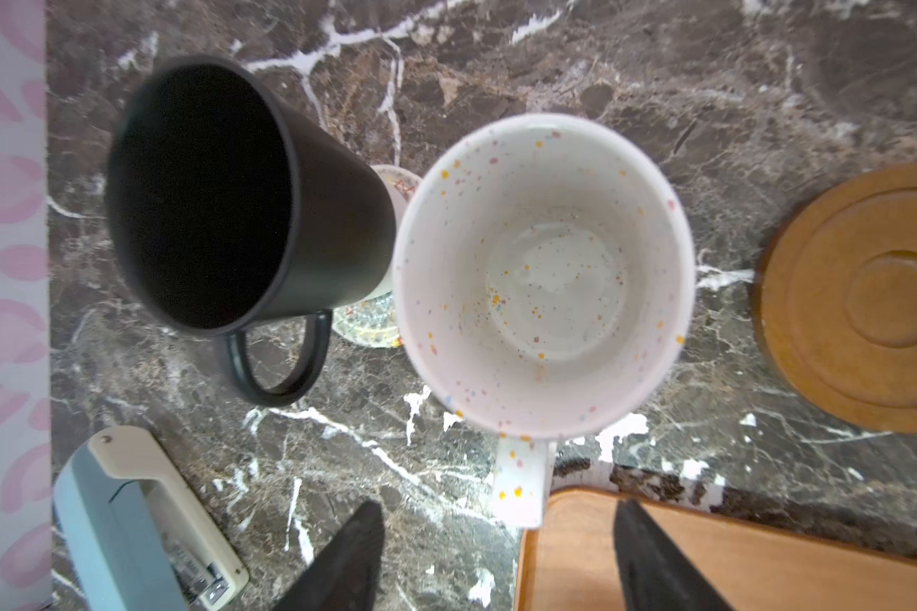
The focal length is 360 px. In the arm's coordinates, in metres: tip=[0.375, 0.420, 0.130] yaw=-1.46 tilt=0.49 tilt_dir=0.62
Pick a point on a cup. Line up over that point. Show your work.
Cup: pixel (543, 252)
Spot straight below the gripper: (514, 478)
Error right in the image ≈ -0.001 m
Error up in the image ≈ 0.080 m
Image right, in the arm's axes = (cos(yaw), sin(yaw)) = (cos(-1.46), sin(-1.46)) = (0.111, -0.994)
Image up, in the arm's axes = (-sin(yaw), cos(yaw)) = (0.994, 0.111)
Move = error right × image right + error up × image up = -0.001 × (0.111, -0.994) + 0.080 × (0.994, 0.111) = (0.079, 0.010) m
New position = tip + move = (0.375, 0.420) + (0.079, 0.010) = (0.454, 0.430) m
Length of the move = √(0.079² + 0.010²) = 0.080 m
Lined up before moving (within 0.02 m)? 0.080 ≥ 0.02, so no
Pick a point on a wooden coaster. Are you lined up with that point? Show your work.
Wooden coaster: pixel (881, 292)
Spot straight below the gripper: (514, 478)
Error right in the image ≈ 0.151 m
Error up in the image ≈ 0.060 m
Image right, in the arm's axes = (cos(yaw), sin(yaw)) = (cos(-1.46), sin(-1.46)) = (0.111, -0.994)
Image up, in the arm's axes = (-sin(yaw), cos(yaw)) = (0.994, 0.111)
Move = error right × image right + error up × image up = 0.151 × (0.111, -0.994) + 0.060 × (0.994, 0.111) = (0.076, -0.143) m
New position = tip + move = (0.375, 0.420) + (0.076, -0.143) = (0.451, 0.277) m
Length of the move = √(0.076² + (-0.143)²) = 0.162 m
Lined up (within 0.02 m)? 0.162 ≥ 0.02, so no
